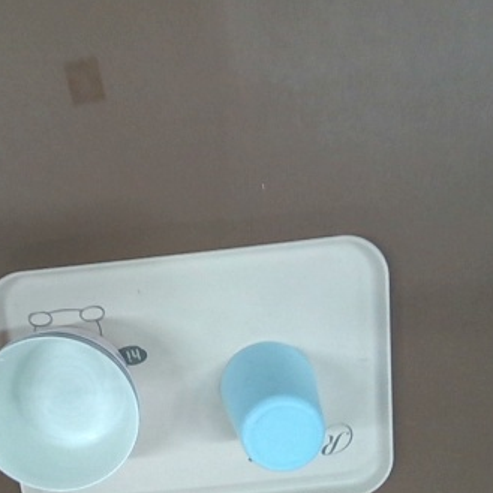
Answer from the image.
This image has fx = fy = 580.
**The light blue cup stays put; if you carried the tray @ (179, 313) there, would you move it right or left across the image?**
right

**Is the width of the light blue cup greater than 100 millimetres? (yes/no)**
no

